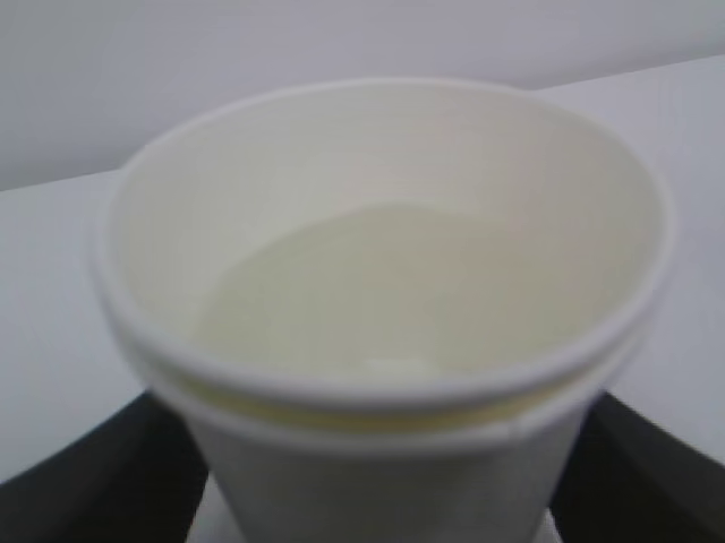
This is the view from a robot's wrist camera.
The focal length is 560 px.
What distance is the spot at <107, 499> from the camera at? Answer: Maybe 7.5 centimeters.
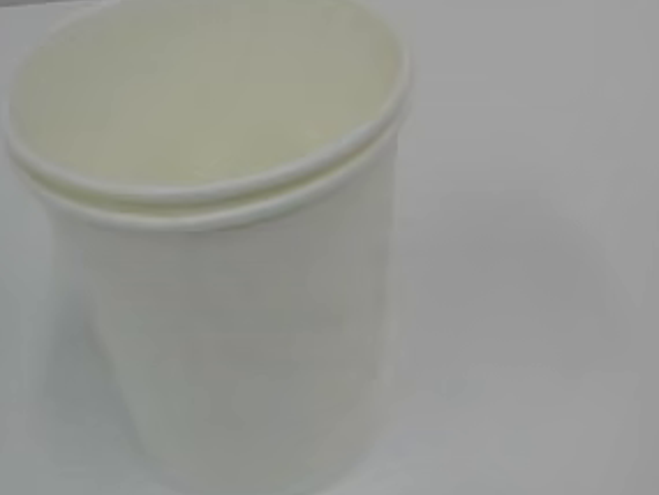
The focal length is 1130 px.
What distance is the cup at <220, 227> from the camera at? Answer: Maybe 18.3 centimeters.
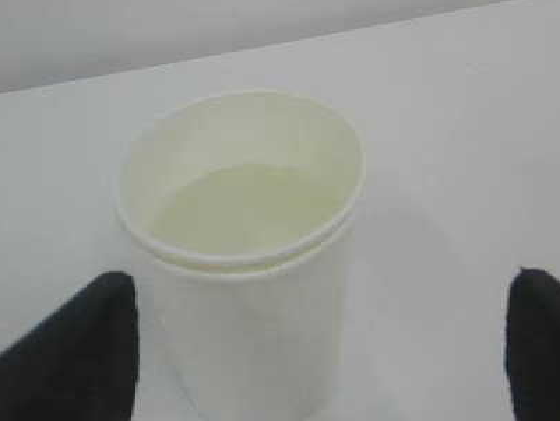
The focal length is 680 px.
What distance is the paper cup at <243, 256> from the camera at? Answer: Maybe 16.1 centimeters.
